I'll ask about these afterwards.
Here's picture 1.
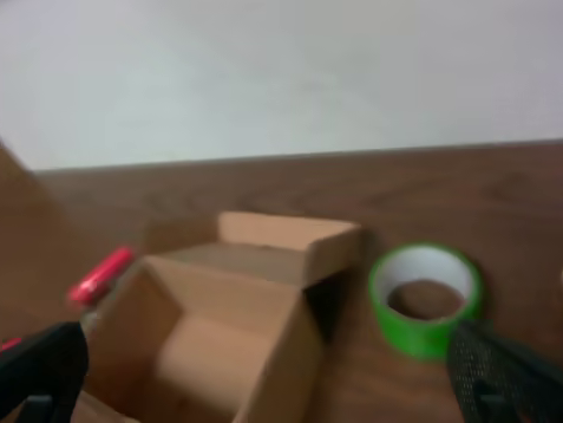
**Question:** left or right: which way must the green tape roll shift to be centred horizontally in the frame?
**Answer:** Left.

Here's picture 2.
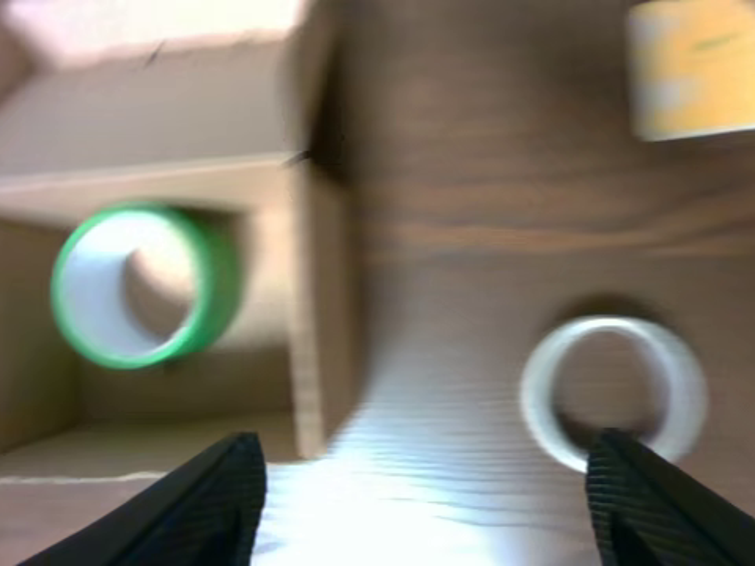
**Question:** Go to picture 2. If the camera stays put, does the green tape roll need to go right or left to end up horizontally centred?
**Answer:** Right.

